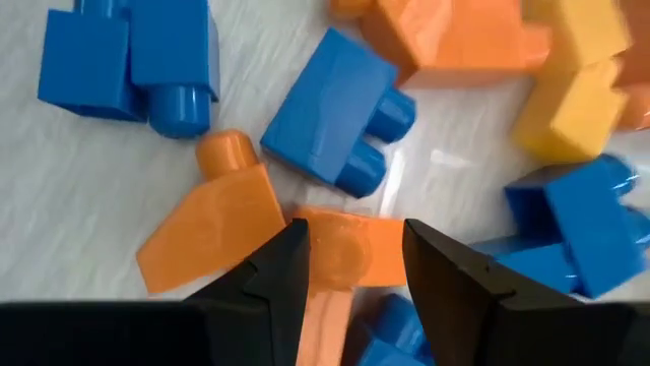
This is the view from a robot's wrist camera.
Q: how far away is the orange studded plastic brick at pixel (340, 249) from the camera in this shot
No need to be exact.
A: 12 centimetres
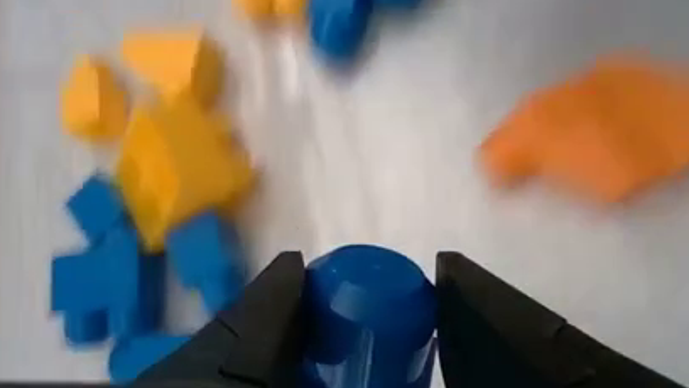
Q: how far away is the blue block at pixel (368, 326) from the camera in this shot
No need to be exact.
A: 9 centimetres
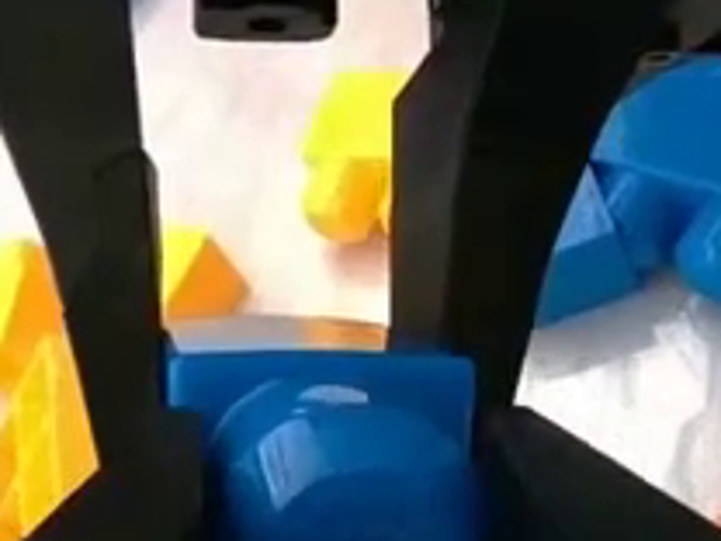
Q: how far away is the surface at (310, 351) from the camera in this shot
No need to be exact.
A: 10 centimetres
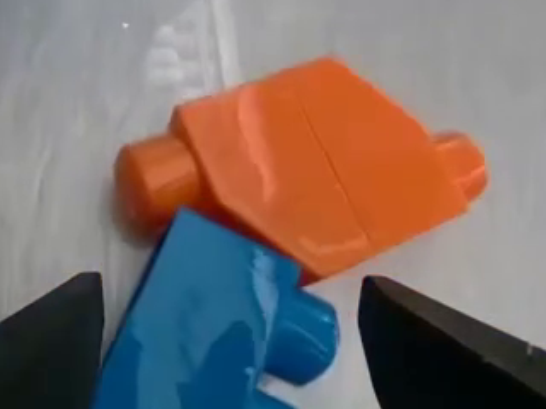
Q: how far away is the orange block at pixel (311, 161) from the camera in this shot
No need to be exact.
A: 17 centimetres
